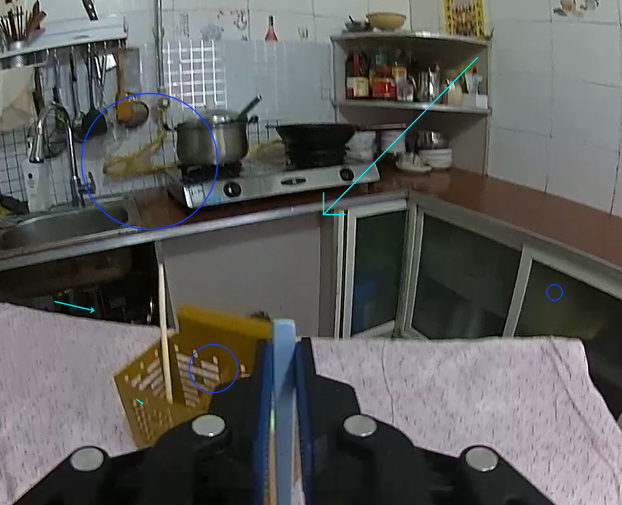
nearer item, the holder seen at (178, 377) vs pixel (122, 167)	holder seen at (178, 377)
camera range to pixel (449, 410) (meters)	0.43
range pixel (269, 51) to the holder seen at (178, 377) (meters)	1.58
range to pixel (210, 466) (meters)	0.07
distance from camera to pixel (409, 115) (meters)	1.94
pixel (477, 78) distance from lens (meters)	1.56
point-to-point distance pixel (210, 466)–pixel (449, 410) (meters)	0.44
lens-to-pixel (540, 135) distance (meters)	1.44
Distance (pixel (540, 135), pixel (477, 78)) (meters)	0.39
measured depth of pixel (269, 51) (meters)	1.58
